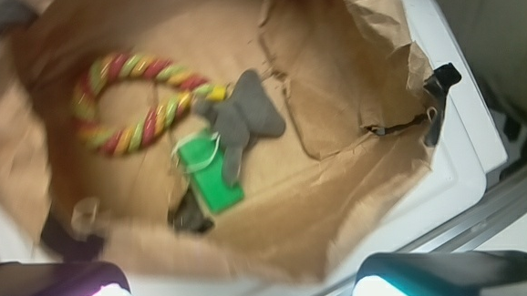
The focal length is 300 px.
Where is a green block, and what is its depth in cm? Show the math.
Location: (195, 153)
Endpoints: (191, 139), (228, 206)
Size in the image = √((228 - 191)² + (206 - 139)²) = 77 px
Physical size ≈ 5.7 cm
Distance = focal length · physical size / size in the image = 300 · 5.7 / 77 = 22.2 cm
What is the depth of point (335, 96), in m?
0.25
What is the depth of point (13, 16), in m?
0.14
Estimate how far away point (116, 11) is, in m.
0.23
